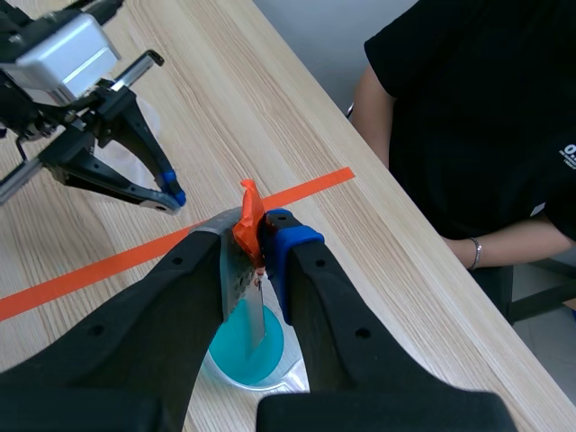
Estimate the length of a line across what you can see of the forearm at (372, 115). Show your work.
Actual size: about 7.5 cm
Endpoints: (354, 114), (391, 117)
Size in the image = sqrt((391 - 354)^2 + (117 - 114)^2) = 37 px
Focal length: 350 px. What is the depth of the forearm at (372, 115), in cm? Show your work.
Depth = focal length * actual size / size in the image = 350 * 7.5 / 37 = 70.9 cm
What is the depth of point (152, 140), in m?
0.26
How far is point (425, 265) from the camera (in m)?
0.48
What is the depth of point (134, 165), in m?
0.42
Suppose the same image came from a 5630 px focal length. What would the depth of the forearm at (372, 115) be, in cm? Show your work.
Depth = focal length * actual size / size in the image = 5630 * 7.5 / 37 = 1141.2 cm
